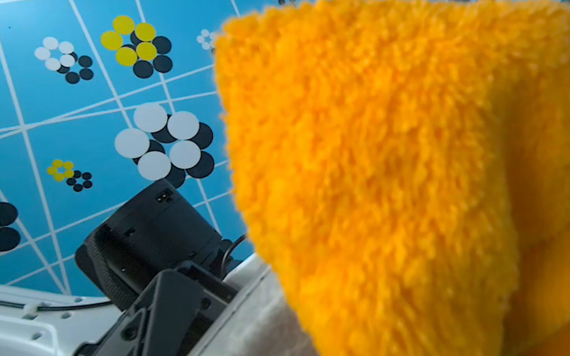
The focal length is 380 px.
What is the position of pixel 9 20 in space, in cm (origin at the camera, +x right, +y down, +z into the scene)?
(-39.4, -22.9, 70.5)

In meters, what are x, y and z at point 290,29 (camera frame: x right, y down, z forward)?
(0.001, -0.022, 0.061)

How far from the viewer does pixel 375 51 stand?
55 millimetres

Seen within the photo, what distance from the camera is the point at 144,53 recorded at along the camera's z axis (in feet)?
2.42

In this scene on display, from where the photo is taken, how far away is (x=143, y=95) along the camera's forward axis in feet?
2.47

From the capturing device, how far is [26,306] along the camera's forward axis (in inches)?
13.83

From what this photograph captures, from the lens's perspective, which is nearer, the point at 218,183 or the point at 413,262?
the point at 413,262

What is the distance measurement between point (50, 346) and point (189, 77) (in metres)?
0.51

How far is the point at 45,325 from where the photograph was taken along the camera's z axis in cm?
33.7

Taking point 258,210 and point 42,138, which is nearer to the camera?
point 258,210

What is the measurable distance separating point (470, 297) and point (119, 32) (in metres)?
0.77

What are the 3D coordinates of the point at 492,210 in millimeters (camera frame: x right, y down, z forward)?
(29, 5, 49)

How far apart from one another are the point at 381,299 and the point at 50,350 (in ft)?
1.06

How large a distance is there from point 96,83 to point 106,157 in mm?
118

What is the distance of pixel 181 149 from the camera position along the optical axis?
0.79 meters

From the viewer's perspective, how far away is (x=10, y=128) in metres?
0.74

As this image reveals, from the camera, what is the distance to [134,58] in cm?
73.8

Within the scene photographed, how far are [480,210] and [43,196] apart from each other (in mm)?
827

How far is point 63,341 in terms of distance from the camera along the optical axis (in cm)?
32.5

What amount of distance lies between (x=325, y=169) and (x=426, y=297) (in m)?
0.02

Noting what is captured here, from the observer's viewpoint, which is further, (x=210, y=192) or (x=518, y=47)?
(x=210, y=192)
